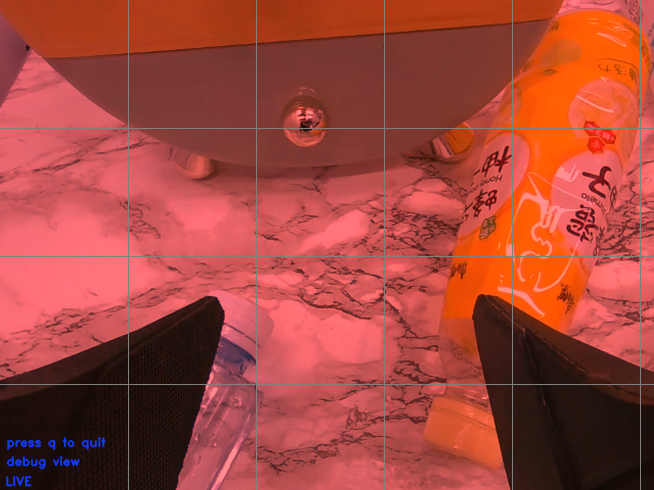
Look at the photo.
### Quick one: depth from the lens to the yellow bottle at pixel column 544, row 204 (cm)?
16.8

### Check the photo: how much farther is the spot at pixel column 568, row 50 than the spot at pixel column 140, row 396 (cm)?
9.7

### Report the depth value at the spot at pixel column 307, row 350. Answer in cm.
21.0

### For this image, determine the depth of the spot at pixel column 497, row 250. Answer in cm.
16.6

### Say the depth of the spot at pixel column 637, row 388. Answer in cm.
6.7

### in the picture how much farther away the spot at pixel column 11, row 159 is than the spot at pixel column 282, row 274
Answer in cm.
7.9

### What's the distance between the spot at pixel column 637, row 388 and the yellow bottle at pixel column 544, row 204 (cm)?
11.4

